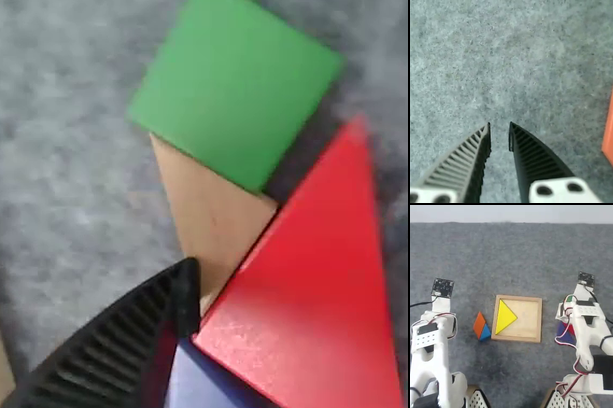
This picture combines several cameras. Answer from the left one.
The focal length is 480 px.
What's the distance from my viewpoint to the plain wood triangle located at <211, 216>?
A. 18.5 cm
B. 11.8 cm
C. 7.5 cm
B

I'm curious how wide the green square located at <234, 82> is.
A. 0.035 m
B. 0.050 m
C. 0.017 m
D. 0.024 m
A

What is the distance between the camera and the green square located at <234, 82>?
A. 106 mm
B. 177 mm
A

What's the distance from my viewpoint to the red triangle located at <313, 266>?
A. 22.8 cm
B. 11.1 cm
B

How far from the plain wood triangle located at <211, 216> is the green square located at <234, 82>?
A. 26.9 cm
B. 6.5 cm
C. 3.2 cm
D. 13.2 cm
C

